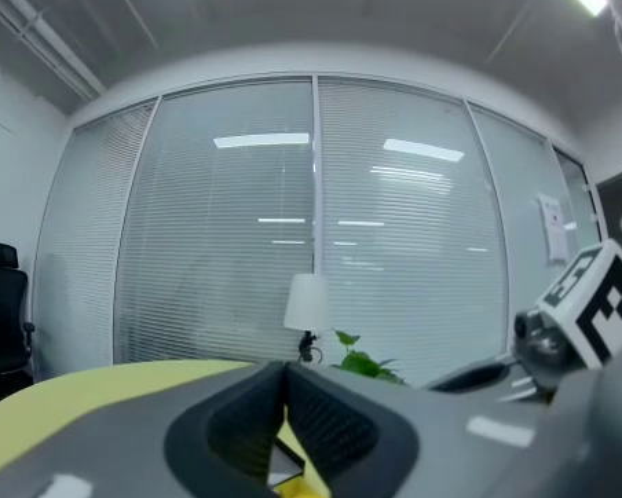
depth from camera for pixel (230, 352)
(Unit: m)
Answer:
0.821 m or so.
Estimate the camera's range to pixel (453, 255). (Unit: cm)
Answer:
Maybe 98.3 cm.
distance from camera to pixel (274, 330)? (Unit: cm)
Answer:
The camera is 85.5 cm from pixel (274, 330).
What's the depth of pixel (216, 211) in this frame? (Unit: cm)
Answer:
The depth is 94.7 cm.
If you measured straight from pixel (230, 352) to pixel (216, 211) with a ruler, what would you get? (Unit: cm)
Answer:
The distance is about 68.5 cm.
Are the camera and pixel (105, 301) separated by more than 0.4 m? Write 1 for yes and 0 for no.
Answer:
1
